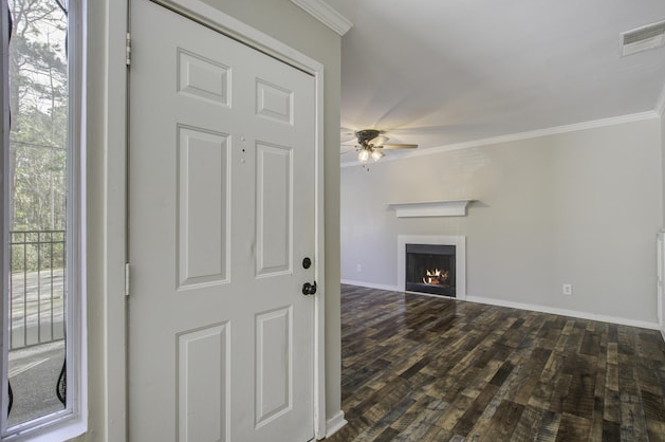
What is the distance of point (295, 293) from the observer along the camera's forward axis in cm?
170

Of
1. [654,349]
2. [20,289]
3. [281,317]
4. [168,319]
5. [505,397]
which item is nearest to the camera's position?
[20,289]

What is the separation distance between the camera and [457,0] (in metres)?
1.81

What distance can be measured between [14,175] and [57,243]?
0.24 m

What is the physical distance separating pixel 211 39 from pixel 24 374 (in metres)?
1.40

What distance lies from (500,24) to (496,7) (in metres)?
0.19

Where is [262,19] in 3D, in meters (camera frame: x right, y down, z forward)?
(-0.34, -0.99, 1.56)

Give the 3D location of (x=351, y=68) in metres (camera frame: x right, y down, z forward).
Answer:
(0.15, -1.24, 2.59)

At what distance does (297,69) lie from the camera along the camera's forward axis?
1.71m

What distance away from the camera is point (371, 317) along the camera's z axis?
165 inches

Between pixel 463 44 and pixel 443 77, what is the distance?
50cm

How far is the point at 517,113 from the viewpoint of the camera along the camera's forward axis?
368 cm

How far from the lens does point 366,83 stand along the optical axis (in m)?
2.85

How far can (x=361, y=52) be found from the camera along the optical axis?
234cm

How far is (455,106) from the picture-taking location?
3.42 m

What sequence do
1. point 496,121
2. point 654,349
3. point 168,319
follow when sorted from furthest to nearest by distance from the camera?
point 496,121 → point 654,349 → point 168,319

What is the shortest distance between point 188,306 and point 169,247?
25cm

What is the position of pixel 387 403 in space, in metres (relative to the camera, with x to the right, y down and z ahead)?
(0.38, 1.25, 2.18)

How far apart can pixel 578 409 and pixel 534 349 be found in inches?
41.4

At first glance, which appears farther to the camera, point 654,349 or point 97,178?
point 654,349

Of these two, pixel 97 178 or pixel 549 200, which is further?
pixel 549 200

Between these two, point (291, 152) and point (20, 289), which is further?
point (291, 152)

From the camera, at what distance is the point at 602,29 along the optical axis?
209cm
